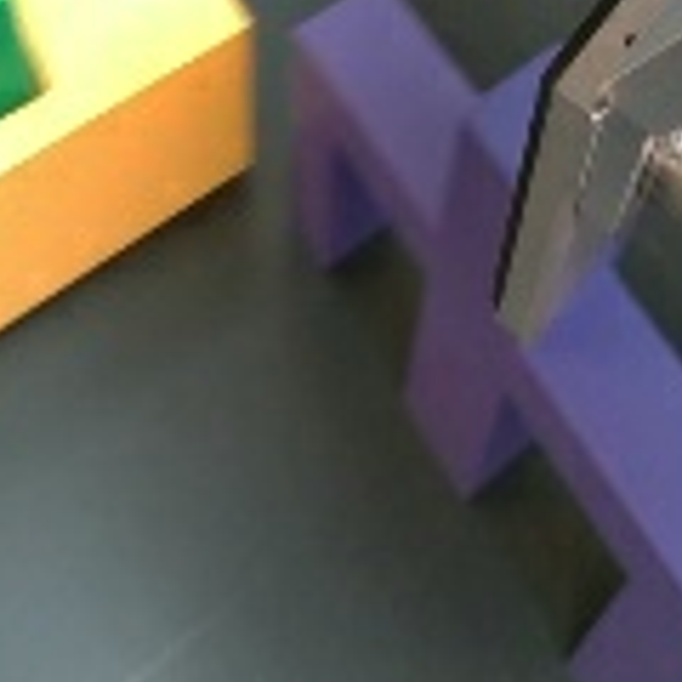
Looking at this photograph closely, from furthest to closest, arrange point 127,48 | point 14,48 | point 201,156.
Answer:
point 201,156 → point 127,48 → point 14,48

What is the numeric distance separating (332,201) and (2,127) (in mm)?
97

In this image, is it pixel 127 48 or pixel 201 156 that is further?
pixel 201 156

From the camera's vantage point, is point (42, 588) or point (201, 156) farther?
point (201, 156)

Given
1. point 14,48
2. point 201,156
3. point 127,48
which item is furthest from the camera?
point 201,156

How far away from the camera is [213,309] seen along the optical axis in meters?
0.28

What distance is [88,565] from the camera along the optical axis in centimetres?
24.8

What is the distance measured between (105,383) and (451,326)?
0.11 m

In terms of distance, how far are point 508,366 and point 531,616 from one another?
6.7 cm

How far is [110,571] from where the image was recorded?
0.25 meters

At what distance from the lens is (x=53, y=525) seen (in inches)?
9.92

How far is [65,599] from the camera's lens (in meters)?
0.24

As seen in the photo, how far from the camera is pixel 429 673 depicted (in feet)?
0.80

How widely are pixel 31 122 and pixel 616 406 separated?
0.16 metres

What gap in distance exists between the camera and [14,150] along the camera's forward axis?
236 millimetres

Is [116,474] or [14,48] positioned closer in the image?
[14,48]

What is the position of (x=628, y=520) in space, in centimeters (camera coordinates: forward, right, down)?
(19.7, 6.2, 2.9)

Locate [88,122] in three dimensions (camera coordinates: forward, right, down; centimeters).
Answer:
(24.2, -7.1, -4.6)

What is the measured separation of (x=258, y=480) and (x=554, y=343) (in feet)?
0.32

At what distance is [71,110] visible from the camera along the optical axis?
0.797 feet

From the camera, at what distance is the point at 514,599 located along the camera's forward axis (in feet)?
0.84

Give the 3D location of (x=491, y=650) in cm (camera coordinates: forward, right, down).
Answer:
(24.9, 4.1, 6.3)

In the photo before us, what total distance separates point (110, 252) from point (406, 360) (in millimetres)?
98
